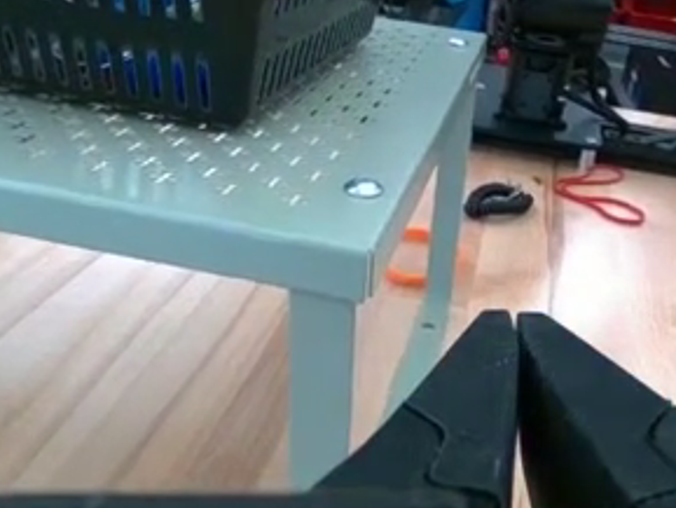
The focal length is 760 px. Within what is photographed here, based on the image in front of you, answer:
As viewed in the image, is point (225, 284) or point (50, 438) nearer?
point (50, 438)

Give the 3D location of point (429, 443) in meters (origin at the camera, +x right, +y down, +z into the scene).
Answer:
(0.008, 0.017, 0.068)

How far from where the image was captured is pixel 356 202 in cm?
17.9

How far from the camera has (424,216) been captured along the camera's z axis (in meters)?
0.522

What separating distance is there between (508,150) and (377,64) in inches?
14.92

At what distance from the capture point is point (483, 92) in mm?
686

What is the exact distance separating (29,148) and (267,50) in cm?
6.4

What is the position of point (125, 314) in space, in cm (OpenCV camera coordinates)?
(-10.6, 3.0, 40.7)

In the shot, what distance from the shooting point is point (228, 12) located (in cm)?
19.1

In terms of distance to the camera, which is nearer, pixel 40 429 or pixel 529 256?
pixel 40 429

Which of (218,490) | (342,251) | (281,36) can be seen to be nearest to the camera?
(342,251)

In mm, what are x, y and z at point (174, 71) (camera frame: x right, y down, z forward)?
(-43, -49, 207)

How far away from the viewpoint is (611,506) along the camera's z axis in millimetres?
60

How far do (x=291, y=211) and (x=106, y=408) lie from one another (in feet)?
0.677

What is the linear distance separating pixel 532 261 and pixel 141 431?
0.262 m

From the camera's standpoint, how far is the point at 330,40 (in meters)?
0.265

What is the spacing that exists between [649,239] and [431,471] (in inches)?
19.55

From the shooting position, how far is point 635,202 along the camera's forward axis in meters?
0.567

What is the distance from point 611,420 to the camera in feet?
0.227

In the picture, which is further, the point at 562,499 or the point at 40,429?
the point at 40,429

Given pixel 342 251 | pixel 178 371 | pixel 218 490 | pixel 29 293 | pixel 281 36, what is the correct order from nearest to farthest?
pixel 342 251 → pixel 281 36 → pixel 218 490 → pixel 178 371 → pixel 29 293

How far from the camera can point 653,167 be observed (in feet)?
2.053

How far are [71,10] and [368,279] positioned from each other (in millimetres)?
109
